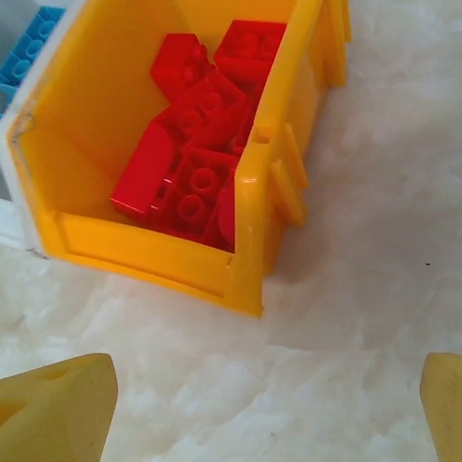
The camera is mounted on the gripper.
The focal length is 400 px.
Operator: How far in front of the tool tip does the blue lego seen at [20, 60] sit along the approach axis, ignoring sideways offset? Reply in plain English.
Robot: 21.4 cm.
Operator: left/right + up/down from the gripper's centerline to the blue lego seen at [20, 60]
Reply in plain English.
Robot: Jog 16.3 cm to the left and 5.7 cm up.
